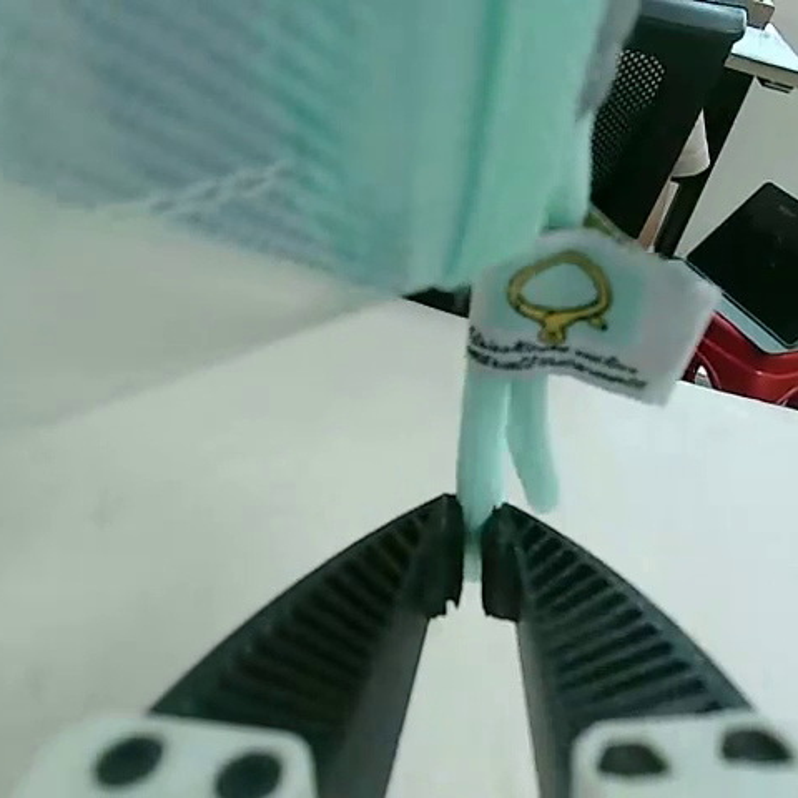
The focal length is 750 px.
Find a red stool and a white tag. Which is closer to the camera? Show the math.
Red stool: at (787, 378), depth ≈ 120.2 cm
White tag: at (609, 315), depth ≈ 12.2 cm
Comparison: 12.2 < 120.2
Answer: white tag
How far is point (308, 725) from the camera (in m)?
0.082
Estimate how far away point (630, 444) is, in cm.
37.9
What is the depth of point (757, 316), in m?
1.249
